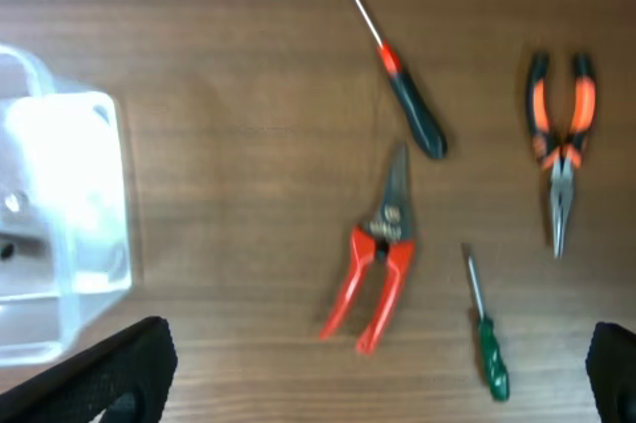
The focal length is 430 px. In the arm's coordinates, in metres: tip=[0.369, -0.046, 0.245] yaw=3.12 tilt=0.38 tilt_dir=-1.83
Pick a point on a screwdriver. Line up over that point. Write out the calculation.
Screwdriver: at (429, 137)
Spot straight below the gripper: (351, 206)
Offset right in the image ≈ 0.060 m
Offset up in the image ≈ 0.056 m
Image right, in the arm's axes = (cos(yaw), sin(yaw)) = (cos(3.12), sin(3.12)) = (-1.000, 0.022)
Image up, in the arm's axes = (-sin(yaw), cos(yaw)) = (-0.022, -1.000)
Move = offset right × image right + offset up × image up = 0.060 × (-1.000, 0.022) + 0.056 × (-0.022, -1.000) = (-0.061, -0.055) m
New position = tip + move = (0.369, -0.046) + (-0.061, -0.055) = (0.308, -0.101) m
Distance to move = √((-0.061)² + (-0.055)²) = 0.082 m
Lined up already (within 0.02 m)? 0.082 ≥ 0.02, so no
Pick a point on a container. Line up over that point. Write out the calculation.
Container: at (43, 210)
Spot straight below the gripper: (351, 206)
Offset right in the image ≈ -0.243 m
Offset up in the image ≈ -0.004 m
Image right, in the arm's axes = (cos(yaw), sin(yaw)) = (cos(3.12), sin(3.12)) = (-1.000, 0.022)
Image up, in the arm's axes = (-sin(yaw), cos(yaw)) = (-0.022, -1.000)
Move = offset right × image right + offset up × image up = -0.243 × (-1.000, 0.022) + (-0.004) × (-0.022, -1.000) = (0.243, -0.001) m
New position = tip + move = (0.369, -0.046) + (0.243, -0.001) = (0.612, -0.047) m
Distance to move = √(0.243² + (-0.001)²) = 0.243 m
Lined up already (within 0.02 m)? 0.243 ≥ 0.02, so no
